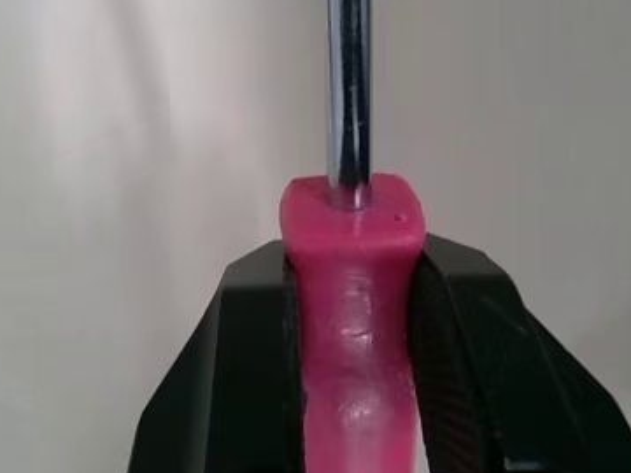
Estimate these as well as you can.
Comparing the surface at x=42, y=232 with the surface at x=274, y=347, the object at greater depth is the surface at x=42, y=232.
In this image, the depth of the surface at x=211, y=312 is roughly 7.7 centimetres.
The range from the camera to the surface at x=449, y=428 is 7.6 centimetres.
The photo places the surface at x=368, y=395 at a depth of 9.5 centimetres.
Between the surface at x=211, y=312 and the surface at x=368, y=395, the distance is 2.9 centimetres.
